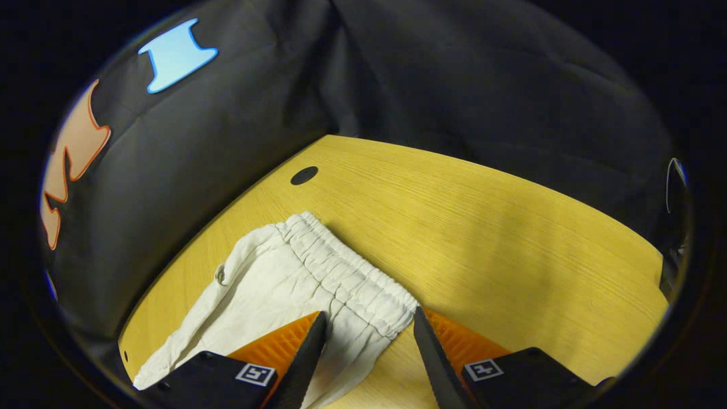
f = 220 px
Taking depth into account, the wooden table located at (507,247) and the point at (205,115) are 21.4 inches apart.
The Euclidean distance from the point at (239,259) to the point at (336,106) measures 20.7 inches.
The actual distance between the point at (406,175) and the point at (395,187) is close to 1.2 inches.
